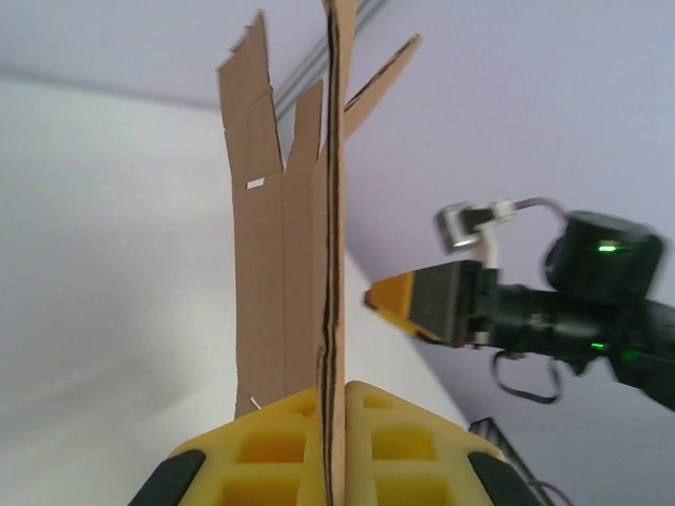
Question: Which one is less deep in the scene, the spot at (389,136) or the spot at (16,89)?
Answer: spot at (16,89)

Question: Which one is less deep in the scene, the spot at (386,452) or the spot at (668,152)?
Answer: spot at (386,452)

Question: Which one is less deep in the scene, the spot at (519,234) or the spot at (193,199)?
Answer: spot at (193,199)

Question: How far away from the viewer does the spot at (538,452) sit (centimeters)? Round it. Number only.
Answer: 72

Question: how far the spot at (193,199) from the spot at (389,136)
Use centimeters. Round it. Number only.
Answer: 36

